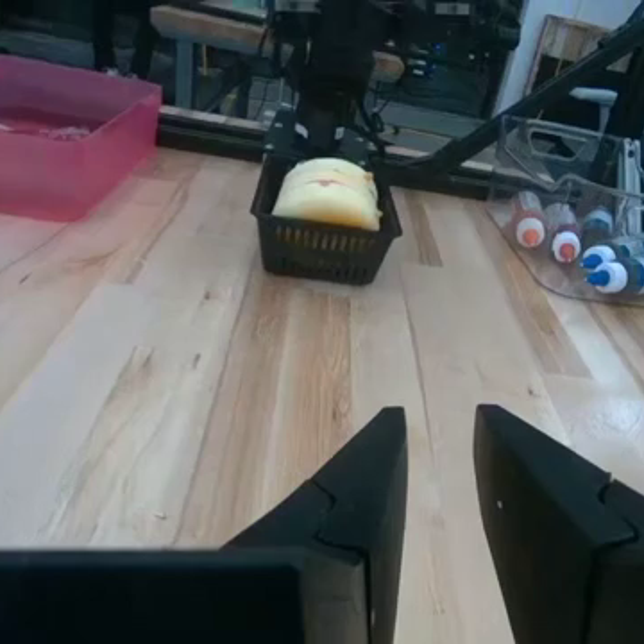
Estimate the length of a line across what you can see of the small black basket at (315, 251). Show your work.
Real size ≈ 10.5 cm
Edges: (253, 210), (393, 239)
Apparent size = sqrt((393 - 253)^2 + (239 - 210)^2) = 143 px
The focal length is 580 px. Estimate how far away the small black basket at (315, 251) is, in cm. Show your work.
Distance = focal length * real size / apparent size = 580 * 10.5 / 143 = 42.6 cm
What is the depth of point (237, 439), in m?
0.301
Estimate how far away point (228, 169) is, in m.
0.653
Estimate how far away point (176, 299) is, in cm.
40.3
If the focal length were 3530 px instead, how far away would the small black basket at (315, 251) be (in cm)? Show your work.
Distance = focal length * real size / apparent size = 3530 * 10.5 / 143 = 259.2 cm
